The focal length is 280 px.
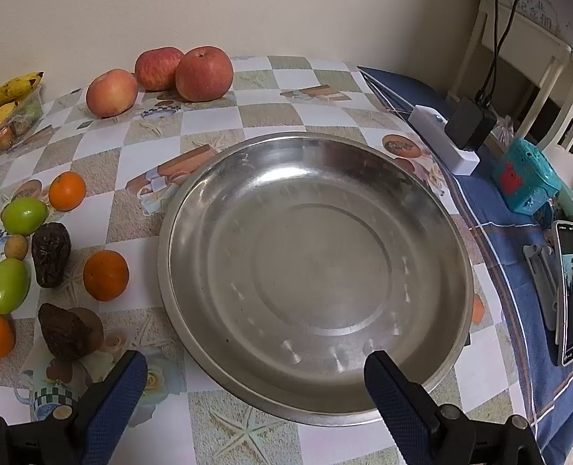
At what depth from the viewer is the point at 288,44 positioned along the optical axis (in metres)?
0.427

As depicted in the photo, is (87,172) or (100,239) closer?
(100,239)

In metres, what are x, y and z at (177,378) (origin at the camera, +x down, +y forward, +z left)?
(0.091, 0.151, 0.068)

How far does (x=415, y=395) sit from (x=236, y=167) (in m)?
0.207

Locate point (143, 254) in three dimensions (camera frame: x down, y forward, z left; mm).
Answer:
(14, 199, 111)

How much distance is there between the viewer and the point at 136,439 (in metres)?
0.122

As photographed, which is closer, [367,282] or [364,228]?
[367,282]

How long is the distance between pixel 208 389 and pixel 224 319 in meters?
0.048

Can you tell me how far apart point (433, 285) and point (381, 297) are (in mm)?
49

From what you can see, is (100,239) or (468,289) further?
(100,239)

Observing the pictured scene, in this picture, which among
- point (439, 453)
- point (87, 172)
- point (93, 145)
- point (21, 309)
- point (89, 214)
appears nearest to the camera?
point (439, 453)

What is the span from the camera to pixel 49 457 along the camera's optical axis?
3.2 centimetres

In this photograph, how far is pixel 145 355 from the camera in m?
0.156

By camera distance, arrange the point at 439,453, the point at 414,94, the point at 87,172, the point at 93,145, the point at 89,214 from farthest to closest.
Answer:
1. the point at 414,94
2. the point at 93,145
3. the point at 87,172
4. the point at 89,214
5. the point at 439,453

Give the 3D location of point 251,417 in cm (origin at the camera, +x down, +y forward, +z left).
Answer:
(11.1, 14.4, 1.9)

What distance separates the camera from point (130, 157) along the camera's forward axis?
25.3 cm

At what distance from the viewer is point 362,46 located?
448 millimetres

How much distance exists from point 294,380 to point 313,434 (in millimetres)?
38

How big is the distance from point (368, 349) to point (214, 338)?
10.6 cm

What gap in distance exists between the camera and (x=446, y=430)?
0.182ft

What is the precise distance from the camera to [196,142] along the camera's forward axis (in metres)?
0.268

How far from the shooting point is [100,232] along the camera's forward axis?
206 millimetres

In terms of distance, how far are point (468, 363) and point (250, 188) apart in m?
0.238
